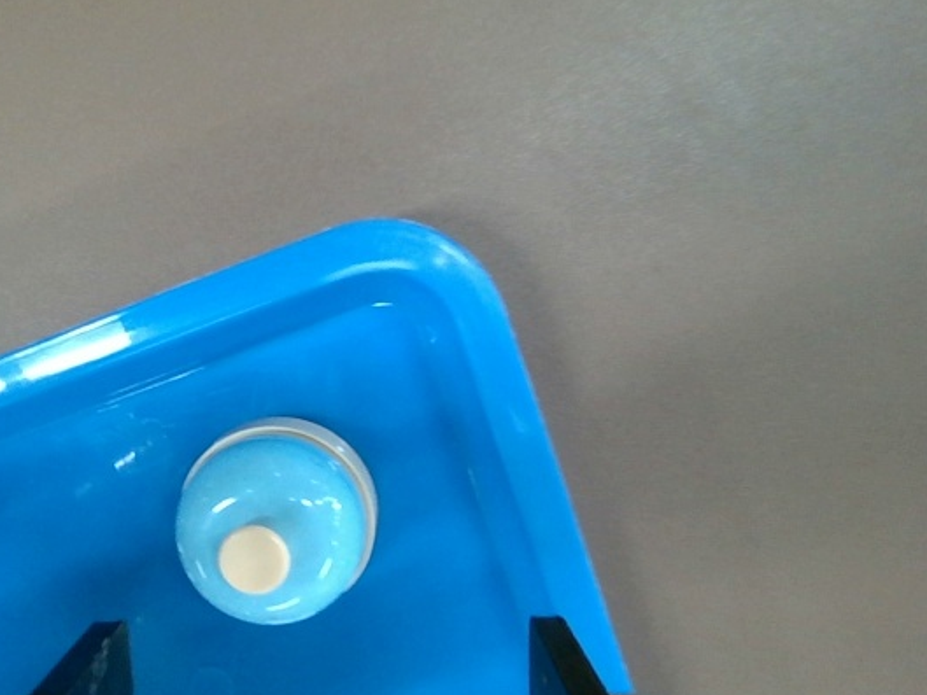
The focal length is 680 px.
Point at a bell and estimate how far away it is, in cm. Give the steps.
Position in the image: (277, 524)
Edges: (195, 585), (358, 455)
Apparent span = √((358 − 195)² + (585 − 455)²) = 208 px
Actual span ≈ 6.2 cm
Depth = focal length × actual span / apparent span = 680 × 6.2 / 208 = 20.3 cm
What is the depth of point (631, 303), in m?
0.214
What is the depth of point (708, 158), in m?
0.207
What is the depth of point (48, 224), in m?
0.223
